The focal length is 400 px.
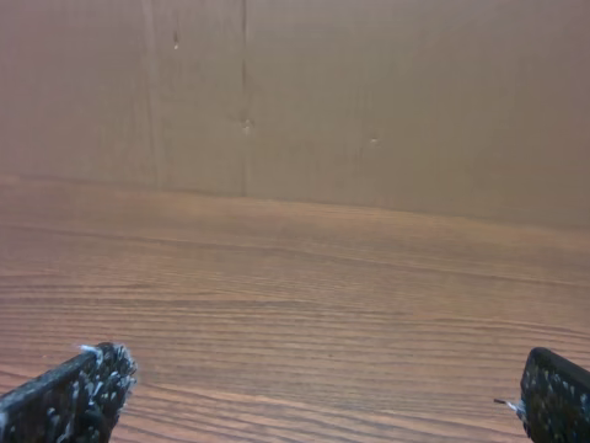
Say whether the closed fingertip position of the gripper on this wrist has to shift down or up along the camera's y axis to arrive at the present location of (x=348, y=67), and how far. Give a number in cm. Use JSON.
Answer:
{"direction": "up", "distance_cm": 24.8}

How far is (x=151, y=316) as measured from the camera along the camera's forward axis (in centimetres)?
38.9

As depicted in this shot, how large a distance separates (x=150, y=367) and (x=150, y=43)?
17.81 inches

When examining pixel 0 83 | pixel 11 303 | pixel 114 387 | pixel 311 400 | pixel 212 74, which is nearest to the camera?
pixel 114 387

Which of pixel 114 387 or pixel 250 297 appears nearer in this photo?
pixel 114 387

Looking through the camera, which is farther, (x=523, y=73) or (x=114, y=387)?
(x=523, y=73)

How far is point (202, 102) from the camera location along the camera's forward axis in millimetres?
603

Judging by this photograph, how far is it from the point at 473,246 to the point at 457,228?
55 mm

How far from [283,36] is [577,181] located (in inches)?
18.75

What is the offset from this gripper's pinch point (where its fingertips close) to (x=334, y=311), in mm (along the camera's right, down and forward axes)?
(32, 56, 303)

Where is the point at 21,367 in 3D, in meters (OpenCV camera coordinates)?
(-0.214, 0.115, 0.333)

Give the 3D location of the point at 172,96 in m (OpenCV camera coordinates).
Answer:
(-0.179, -0.185, 0.607)

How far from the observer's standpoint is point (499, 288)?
43.6cm

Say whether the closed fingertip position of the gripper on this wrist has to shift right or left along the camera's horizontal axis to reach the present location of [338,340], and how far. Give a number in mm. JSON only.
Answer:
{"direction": "right", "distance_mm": 32}

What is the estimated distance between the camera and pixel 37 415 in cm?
6.8

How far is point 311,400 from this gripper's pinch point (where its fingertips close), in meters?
0.232

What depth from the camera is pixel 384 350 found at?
0.350 meters

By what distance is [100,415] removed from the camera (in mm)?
84

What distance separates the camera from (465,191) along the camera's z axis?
591 mm

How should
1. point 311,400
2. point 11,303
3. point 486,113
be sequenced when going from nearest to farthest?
1. point 311,400
2. point 11,303
3. point 486,113

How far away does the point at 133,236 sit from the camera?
526 millimetres

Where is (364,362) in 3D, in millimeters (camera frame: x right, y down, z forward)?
(60, 120, 337)

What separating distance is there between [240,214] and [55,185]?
1.033 feet

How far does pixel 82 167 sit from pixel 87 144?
43 millimetres

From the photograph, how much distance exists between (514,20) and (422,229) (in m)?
0.298

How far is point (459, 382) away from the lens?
1.041ft

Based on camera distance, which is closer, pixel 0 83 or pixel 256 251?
pixel 256 251
